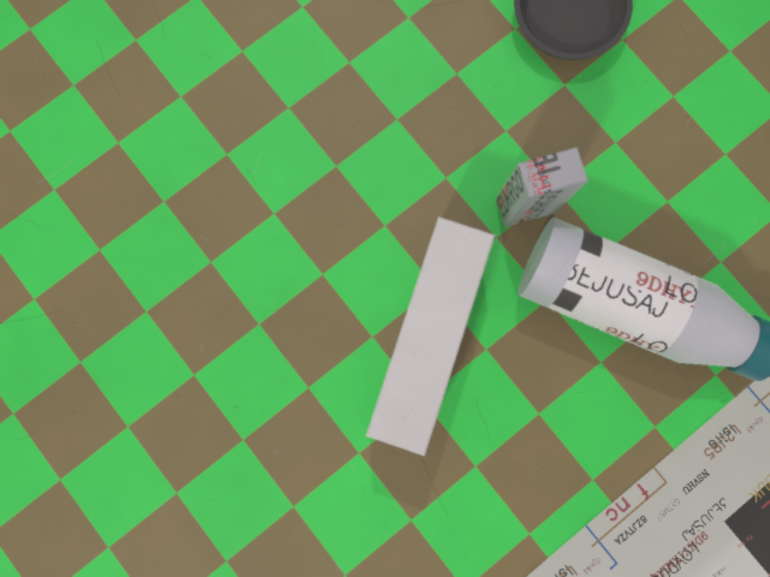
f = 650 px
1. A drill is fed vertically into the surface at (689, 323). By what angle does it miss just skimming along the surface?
Approximately 72 deg
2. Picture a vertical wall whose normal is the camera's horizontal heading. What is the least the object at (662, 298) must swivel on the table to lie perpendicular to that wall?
Approximately 66 deg
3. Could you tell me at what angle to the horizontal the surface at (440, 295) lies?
Approximately 0 deg
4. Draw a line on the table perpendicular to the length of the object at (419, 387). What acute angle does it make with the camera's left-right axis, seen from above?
Approximately 19 deg
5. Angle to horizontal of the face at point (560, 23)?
Approximately 0 deg
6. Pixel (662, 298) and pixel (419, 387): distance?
Approximately 0.122 metres
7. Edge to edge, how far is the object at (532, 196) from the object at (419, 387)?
Approximately 0.020 metres
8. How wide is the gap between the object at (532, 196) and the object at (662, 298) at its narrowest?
Approximately 0.006 metres
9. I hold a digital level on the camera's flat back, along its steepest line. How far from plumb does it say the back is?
Approximately 82 deg
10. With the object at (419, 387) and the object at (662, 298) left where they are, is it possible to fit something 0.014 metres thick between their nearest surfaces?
Yes
